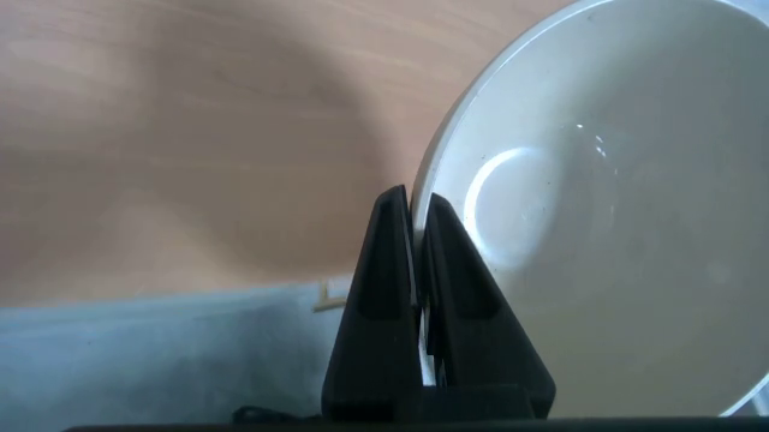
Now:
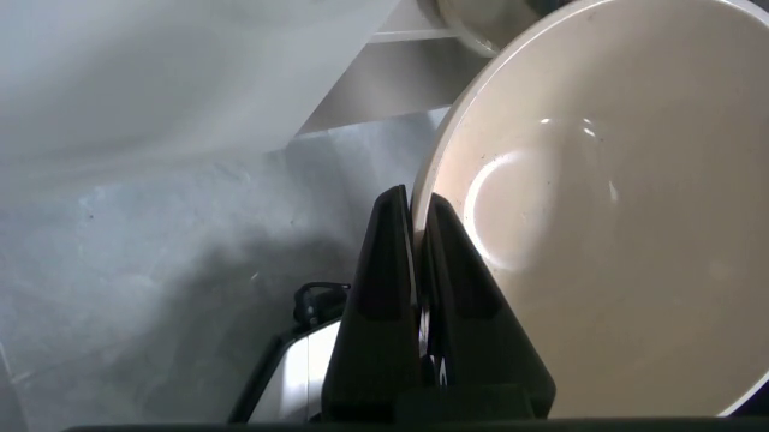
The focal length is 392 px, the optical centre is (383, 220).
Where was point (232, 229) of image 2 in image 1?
[195, 361]
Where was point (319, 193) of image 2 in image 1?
[272, 339]
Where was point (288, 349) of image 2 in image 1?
out of view
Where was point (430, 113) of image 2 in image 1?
hidden
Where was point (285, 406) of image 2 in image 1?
out of view
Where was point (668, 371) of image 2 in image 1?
out of view
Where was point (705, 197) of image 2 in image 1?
out of view
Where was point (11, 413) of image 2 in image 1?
out of view
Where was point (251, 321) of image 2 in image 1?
out of view
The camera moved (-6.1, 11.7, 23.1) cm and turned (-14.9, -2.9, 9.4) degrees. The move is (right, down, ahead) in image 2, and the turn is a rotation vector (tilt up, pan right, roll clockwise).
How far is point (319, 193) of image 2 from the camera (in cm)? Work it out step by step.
In image 1: (272, 339)
Lens distortion: small
Corrected for the turn = (272, 339) rotated by (14.9, 2.9, -9.4) degrees = (309, 247)
Shift in y = 247 - 193 = 54 px
Pixels from centre = 247 - 220 = 27 px
Depth = (focal length * move down - pixels from centre * move ahead) / shift = (392 * 11.7 - 27 * 23.1) / 54 = (4586.4 - 623.7) / 54 = 3962.7 / 54 = 73.4 cm
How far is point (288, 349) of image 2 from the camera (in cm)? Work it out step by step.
In image 1: out of view, so can't triangulate
Depth by eye ≈ 48.1 cm
